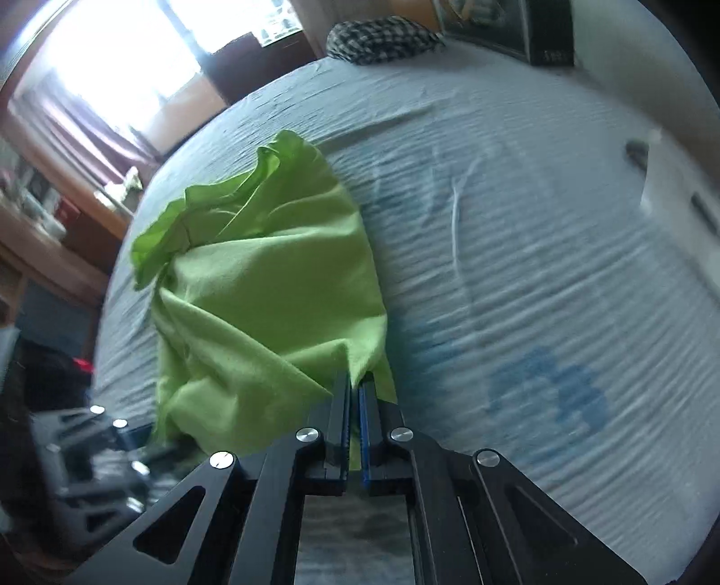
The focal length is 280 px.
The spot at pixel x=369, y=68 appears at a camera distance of 42 centimetres.
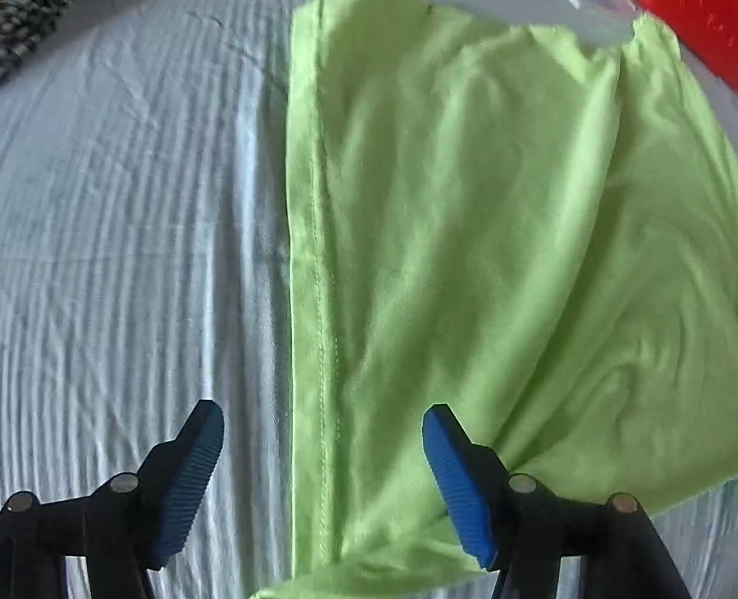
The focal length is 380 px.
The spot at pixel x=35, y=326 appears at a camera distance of 13 centimetres.
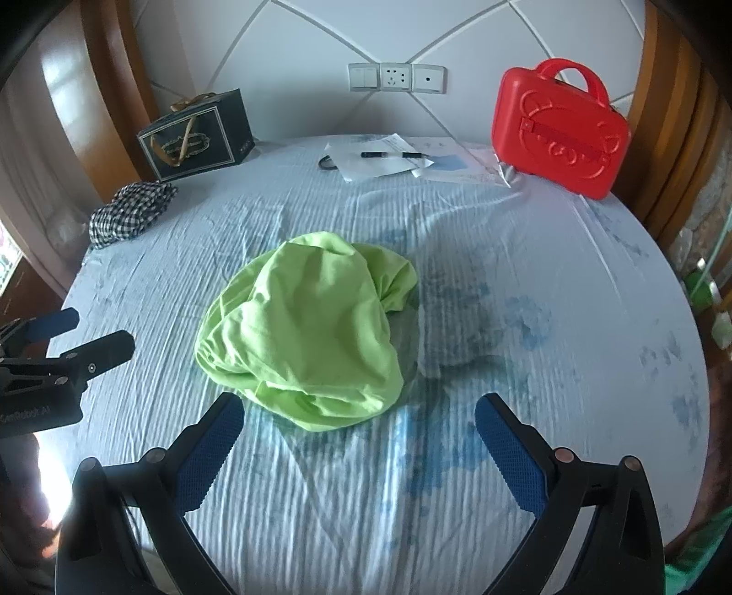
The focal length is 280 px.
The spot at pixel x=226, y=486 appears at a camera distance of 24 centimetres.
